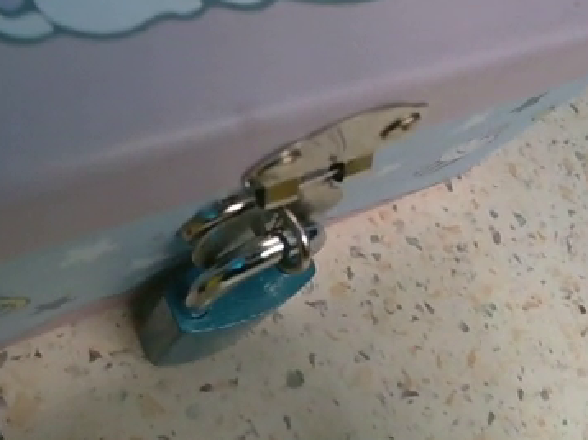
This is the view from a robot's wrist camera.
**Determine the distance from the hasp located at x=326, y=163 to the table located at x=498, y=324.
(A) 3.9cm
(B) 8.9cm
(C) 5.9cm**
(B)

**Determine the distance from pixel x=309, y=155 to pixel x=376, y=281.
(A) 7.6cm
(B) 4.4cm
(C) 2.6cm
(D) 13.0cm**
(A)

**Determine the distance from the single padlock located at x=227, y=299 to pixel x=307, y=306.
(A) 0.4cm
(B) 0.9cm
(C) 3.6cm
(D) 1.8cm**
(C)

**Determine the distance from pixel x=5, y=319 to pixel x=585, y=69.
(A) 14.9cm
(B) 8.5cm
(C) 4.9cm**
(B)

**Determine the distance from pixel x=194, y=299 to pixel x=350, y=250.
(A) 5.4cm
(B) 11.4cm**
(A)

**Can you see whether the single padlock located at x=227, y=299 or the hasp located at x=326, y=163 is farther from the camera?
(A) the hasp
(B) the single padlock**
(B)

